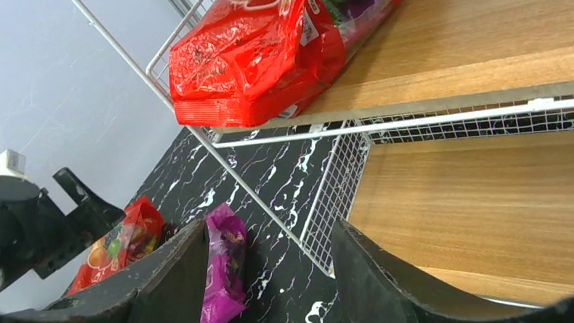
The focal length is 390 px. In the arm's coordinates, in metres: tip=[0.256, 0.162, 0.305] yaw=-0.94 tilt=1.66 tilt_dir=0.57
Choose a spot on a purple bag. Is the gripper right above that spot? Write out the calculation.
Purple bag: at (223, 303)
Going straight down, the gripper lands: below the picture
Error right in the picture ≈ -0.200 m
Error up in the picture ≈ 0.126 m
Picture right, in the arm's axes = (cos(yaw), sin(yaw)) = (cos(-0.94), sin(-0.94)) = (0.590, -0.808)
Picture up, in the arm's axes = (-sin(yaw), cos(yaw)) = (0.808, 0.590)
Move = error right * picture right + error up * picture up = -0.200 * (0.590, -0.808) + 0.126 * (0.808, 0.590) = (-0.016, 0.236) m
Goal = tip + move = (0.256, 0.162) + (-0.016, 0.236) = (0.240, 0.398) m
Length of the move = sqrt((-0.016)^2 + 0.236^2) = 0.237 m
Lined up (within 0.02 m)? 0.237 >= 0.02, so no
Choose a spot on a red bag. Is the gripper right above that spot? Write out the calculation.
Red bag: at (272, 43)
Going straight down, the gripper lands: below the picture
Error right in the picture ≈ 0.013 m
Error up in the picture ≈ 0.114 m
Picture right, in the arm's axes = (cos(yaw), sin(yaw)) = (cos(-0.94), sin(-0.94)) = (0.590, -0.808)
Picture up, in the arm's axes = (-sin(yaw), cos(yaw)) = (0.808, 0.590)
Move = error right * picture right + error up * picture up = 0.013 * (0.590, -0.808) + 0.114 * (0.808, 0.590) = (0.100, 0.057) m
Goal = tip + move = (0.256, 0.162) + (0.100, 0.057) = (0.356, 0.219) m
Length of the move = sqrt(0.100^2 + 0.057^2) = 0.115 m
Lined up (within 0.02 m)? 0.115 >= 0.02, so no
